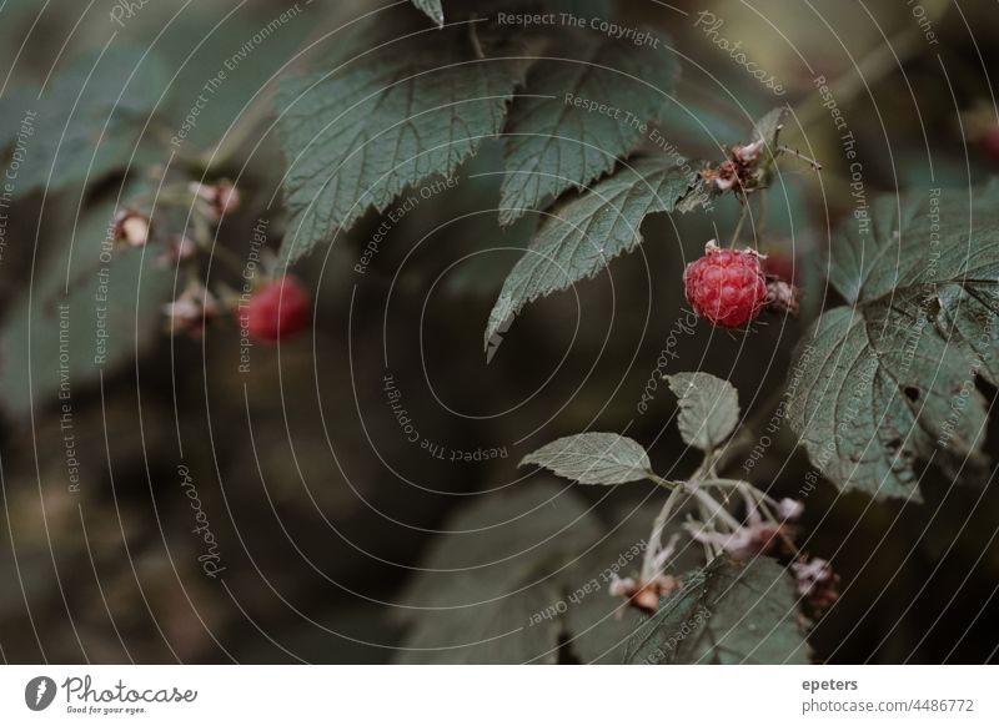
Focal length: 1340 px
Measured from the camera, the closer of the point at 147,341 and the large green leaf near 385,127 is the large green leaf near 385,127.
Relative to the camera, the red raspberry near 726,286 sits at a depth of 26.1 cm.
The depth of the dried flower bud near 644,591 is 26.4 cm.
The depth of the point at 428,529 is 36.1 cm.
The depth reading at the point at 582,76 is 27.7 cm.
